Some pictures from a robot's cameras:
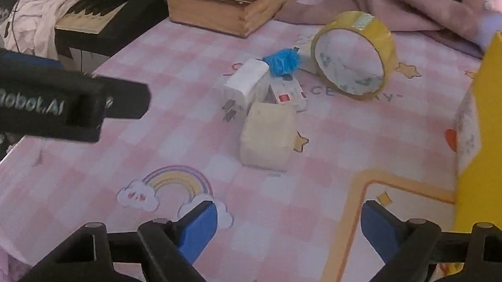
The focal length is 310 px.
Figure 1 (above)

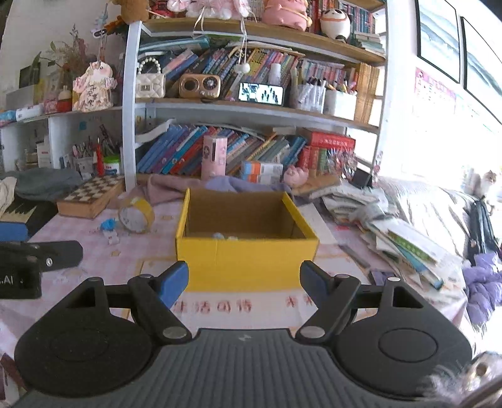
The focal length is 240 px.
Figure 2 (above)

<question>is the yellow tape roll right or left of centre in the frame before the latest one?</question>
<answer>Right.</answer>
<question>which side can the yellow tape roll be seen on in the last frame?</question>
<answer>Left.</answer>
